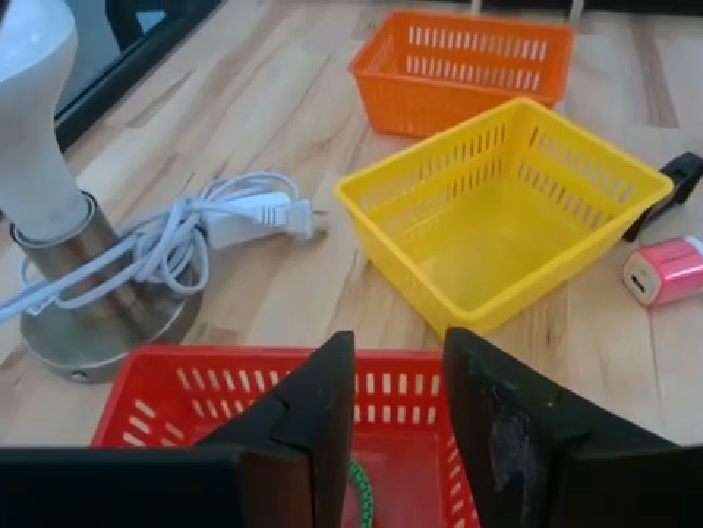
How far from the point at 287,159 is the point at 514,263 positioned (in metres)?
0.193

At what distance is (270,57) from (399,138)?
0.195 m

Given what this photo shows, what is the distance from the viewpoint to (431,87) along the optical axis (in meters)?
0.334

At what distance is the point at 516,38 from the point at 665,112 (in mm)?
138

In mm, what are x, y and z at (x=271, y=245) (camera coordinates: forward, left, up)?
(317, 53, 12)

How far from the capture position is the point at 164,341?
0.863 feet

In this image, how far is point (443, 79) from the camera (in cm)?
43.0

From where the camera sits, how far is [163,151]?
394 mm

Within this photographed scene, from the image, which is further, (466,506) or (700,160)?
(700,160)

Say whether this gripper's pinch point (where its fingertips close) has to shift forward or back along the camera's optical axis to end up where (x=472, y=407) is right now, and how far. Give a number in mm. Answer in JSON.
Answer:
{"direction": "back", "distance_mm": 23}

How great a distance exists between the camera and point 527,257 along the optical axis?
29.4cm

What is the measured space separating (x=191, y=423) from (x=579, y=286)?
0.751ft

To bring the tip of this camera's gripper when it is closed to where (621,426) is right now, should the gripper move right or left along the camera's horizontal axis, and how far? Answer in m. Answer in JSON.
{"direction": "right", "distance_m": 0.024}

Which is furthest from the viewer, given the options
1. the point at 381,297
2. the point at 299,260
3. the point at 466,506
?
the point at 299,260

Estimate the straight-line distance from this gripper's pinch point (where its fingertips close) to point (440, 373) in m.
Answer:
0.094

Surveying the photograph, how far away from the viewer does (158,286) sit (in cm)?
27.8

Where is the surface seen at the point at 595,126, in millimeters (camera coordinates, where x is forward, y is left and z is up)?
(380, -198, 111)

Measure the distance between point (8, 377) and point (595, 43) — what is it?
1.832 ft

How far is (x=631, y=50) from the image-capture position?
0.455 metres

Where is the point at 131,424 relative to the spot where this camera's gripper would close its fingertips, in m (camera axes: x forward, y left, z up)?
(0.088, 0.104, -0.046)

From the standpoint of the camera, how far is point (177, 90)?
1.506 ft

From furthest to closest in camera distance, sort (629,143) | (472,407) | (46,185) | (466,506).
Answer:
(629,143) → (46,185) → (466,506) → (472,407)

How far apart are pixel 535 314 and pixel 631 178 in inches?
3.71

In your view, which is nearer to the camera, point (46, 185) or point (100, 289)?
point (46, 185)

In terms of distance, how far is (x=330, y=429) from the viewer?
0.223 ft

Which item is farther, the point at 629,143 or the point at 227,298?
the point at 629,143

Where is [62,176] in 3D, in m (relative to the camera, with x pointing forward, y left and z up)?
(0.216, 0.131, 0.039)
